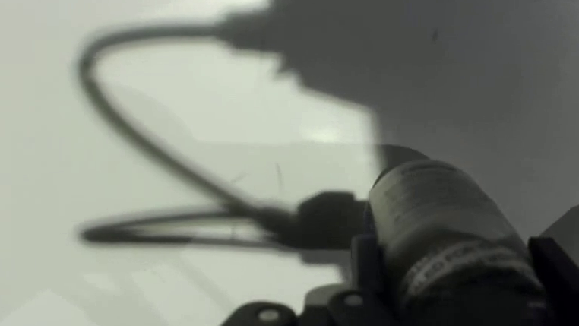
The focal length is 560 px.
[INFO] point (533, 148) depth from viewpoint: 219 millimetres
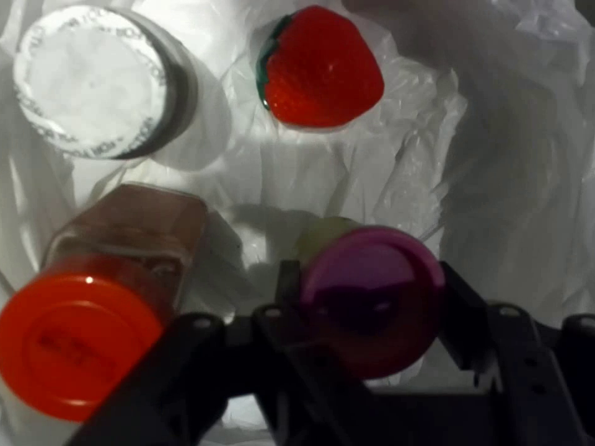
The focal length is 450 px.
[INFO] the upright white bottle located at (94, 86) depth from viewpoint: 115 millimetres
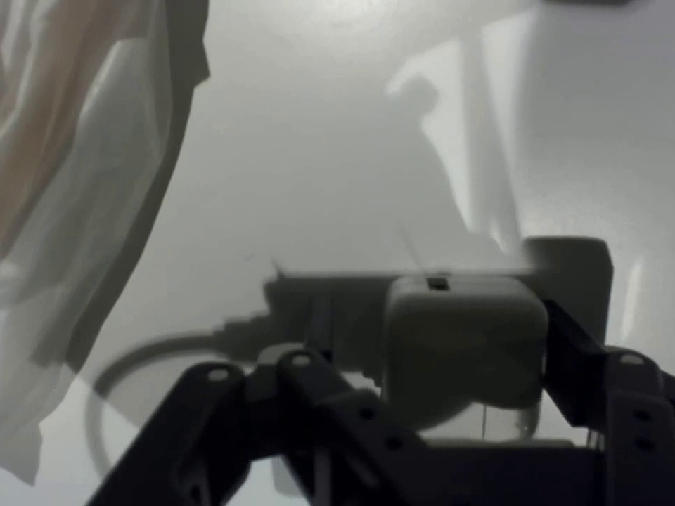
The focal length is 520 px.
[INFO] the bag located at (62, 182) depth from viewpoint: 141 millimetres
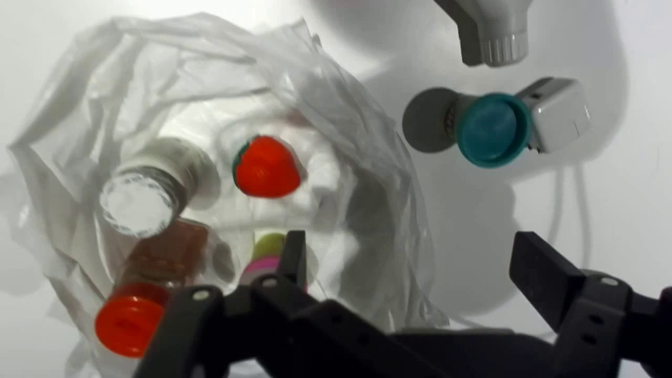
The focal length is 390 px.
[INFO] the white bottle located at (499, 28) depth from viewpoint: 259 millimetres
